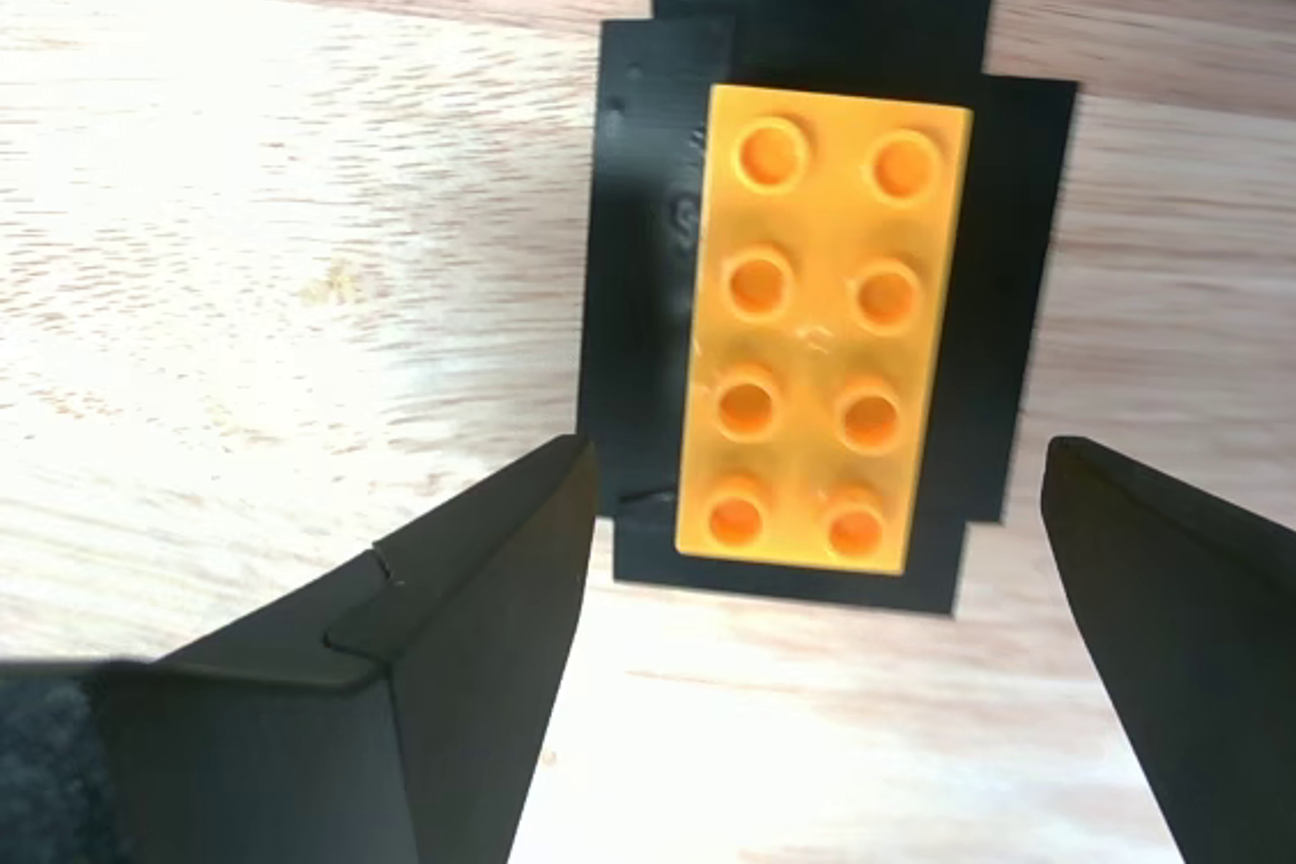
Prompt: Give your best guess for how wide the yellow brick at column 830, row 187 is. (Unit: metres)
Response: Roughly 0.033 metres.

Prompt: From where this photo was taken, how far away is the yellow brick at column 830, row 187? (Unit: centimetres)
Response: Maybe 11.9 centimetres.

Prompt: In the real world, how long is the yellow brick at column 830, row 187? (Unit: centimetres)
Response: Around 6.5 centimetres, longest side.

